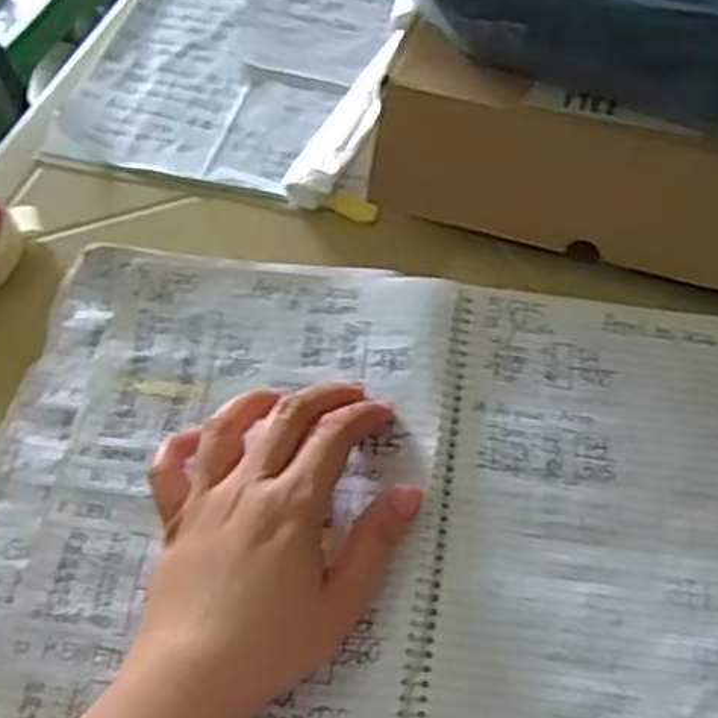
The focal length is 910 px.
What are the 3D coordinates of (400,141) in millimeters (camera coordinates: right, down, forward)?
(24, -122, 517)

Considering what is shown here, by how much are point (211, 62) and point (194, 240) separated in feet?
0.472

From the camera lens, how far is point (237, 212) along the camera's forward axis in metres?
0.555

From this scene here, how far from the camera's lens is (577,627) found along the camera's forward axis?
394mm

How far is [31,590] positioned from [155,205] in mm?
239

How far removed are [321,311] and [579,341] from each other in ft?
0.446

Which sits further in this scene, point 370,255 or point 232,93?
point 232,93

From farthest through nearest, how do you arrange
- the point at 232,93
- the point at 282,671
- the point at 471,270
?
the point at 232,93
the point at 471,270
the point at 282,671

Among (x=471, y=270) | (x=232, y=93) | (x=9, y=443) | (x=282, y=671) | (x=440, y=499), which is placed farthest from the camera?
(x=232, y=93)

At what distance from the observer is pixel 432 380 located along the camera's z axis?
45.2 centimetres

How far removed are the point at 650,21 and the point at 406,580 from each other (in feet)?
0.988

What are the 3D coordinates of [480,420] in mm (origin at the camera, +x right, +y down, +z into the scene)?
(60, 30, 446)

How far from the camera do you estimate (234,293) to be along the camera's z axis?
50.1cm

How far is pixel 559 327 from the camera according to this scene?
0.472m

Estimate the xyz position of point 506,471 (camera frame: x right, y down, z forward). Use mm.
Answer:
(71, 54, 432)

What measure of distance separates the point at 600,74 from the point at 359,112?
15.3cm

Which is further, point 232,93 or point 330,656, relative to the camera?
point 232,93

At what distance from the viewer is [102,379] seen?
0.489m

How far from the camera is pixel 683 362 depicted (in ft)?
1.500

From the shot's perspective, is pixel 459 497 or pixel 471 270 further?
pixel 471 270

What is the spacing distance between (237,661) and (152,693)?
3.4cm

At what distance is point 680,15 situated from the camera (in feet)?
1.472

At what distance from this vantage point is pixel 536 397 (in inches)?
17.82
